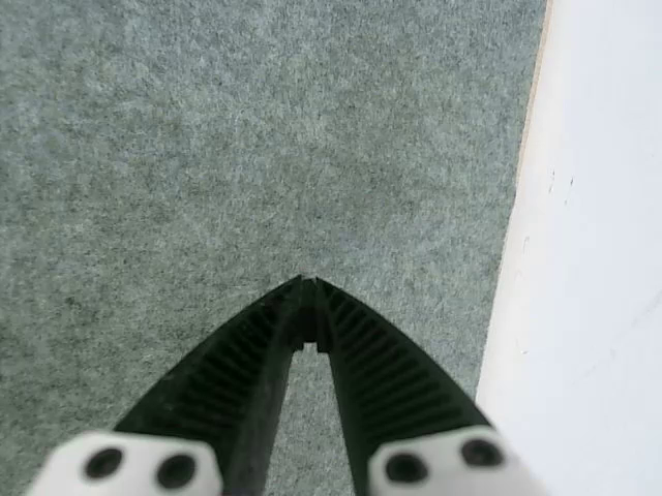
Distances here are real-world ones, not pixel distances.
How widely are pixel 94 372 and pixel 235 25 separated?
174 millimetres

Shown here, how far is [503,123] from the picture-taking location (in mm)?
340

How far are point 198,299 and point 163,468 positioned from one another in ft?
0.54

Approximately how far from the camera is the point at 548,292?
1.167 ft

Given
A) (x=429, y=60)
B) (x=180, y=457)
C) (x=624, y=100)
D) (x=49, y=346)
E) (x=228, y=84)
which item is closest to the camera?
(x=180, y=457)

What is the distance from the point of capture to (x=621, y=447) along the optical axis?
0.33 meters

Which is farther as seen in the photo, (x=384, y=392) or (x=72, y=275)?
(x=72, y=275)

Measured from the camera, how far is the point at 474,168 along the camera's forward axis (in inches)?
13.02

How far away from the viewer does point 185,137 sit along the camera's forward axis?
218 mm

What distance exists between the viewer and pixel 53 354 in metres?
0.20

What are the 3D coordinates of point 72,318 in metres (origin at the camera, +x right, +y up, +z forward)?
(-0.110, -0.033, 0.204)

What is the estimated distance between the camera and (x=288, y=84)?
24.4cm

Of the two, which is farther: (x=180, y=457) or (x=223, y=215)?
(x=223, y=215)

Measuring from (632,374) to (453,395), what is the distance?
0.30 m

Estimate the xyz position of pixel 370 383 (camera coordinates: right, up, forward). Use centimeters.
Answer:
(0.9, -2.9, 9.5)

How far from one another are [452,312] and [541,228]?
9.5cm

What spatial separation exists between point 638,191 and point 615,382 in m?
0.13

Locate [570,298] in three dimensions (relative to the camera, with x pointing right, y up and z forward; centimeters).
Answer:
(18.0, -4.1, 34.7)

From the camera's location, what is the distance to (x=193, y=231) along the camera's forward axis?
0.23 meters

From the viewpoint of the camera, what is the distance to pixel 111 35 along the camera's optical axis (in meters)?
0.20

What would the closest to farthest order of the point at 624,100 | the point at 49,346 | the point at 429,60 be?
the point at 49,346
the point at 429,60
the point at 624,100

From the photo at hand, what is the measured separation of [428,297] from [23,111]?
0.837ft

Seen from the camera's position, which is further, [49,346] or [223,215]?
[223,215]
